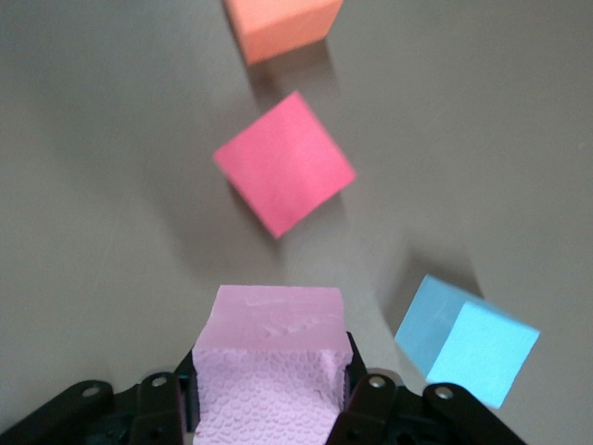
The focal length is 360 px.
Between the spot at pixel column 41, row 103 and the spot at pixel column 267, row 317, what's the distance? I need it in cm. ~22.9 cm.
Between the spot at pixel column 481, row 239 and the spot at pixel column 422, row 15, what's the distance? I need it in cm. ~17.6 cm.
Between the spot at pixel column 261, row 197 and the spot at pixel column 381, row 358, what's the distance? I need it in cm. ~17.7 cm.
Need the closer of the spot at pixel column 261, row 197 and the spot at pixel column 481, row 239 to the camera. The spot at pixel column 261, row 197.
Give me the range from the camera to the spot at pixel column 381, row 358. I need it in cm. ~29.5 cm.
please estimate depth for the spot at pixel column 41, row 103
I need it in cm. ~24.4 cm.
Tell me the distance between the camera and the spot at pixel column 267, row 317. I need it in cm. ~13.9 cm.
